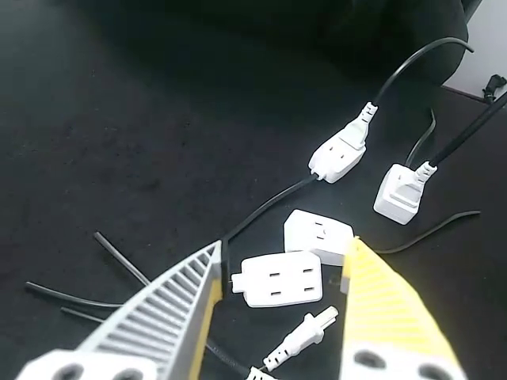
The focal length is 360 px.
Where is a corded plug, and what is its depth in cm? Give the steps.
Location: (400, 191)
Edges: (383, 179), (421, 196)
Apparent size = √((421 - 383)² + (196 - 179)²) = 42 px
Actual size ≈ 3.2 cm
Distance from the camera = focal length × actual size / apparent size = 360 × 3.2 / 42 = 27.4 cm
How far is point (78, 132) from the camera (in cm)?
29.6
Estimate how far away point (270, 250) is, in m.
0.261
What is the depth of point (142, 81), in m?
0.345
